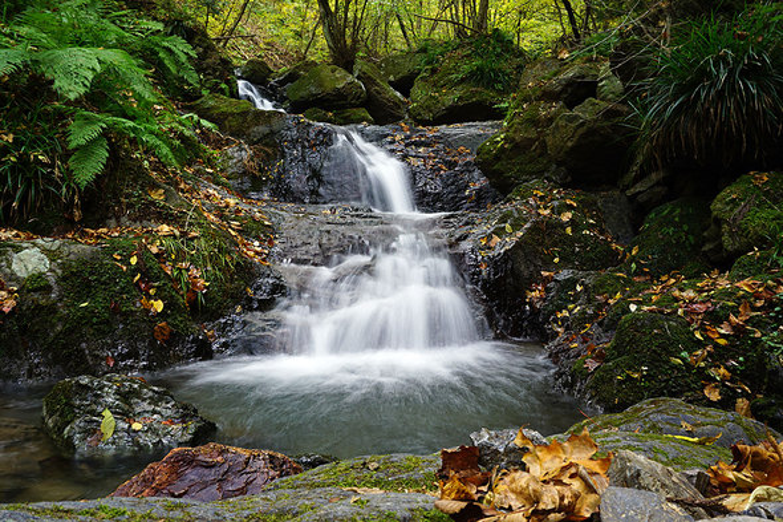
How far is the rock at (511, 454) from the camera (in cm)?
133.9
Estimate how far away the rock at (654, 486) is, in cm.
104.6
